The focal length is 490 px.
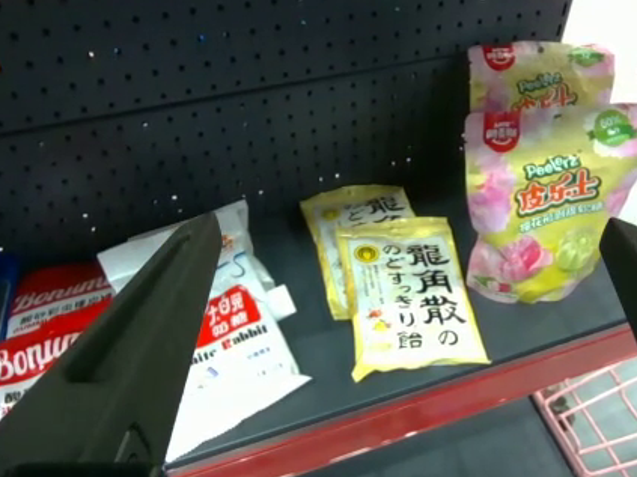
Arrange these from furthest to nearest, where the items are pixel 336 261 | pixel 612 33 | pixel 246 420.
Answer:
pixel 612 33
pixel 336 261
pixel 246 420

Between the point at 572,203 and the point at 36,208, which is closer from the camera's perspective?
the point at 572,203

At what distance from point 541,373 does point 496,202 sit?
185mm

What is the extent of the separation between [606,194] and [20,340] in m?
0.555

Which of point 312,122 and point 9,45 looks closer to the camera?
point 9,45

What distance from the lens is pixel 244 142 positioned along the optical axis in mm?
570

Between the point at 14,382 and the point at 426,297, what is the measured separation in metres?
0.379

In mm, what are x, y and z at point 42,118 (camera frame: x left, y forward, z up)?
(257, 507, 113)

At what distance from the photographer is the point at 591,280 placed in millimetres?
519

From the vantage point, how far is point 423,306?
0.489m

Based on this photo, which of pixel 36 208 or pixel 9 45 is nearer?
pixel 9 45

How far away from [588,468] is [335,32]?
2.519 ft

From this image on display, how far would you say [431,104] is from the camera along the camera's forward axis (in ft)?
1.937

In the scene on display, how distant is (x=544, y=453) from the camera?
0.754 metres

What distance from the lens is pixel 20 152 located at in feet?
1.716

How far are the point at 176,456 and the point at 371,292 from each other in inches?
8.94

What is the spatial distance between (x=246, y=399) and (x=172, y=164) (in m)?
0.270

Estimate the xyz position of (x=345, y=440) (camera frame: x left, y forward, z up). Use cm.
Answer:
(-2.6, 45.5, -18.7)

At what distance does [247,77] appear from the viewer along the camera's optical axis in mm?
525

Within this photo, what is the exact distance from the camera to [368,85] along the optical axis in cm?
55.8

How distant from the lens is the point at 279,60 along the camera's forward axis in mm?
521

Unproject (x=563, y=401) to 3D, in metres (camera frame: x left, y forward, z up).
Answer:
(-0.448, 0.854, -0.298)

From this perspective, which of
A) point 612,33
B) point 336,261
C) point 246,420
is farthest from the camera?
point 612,33
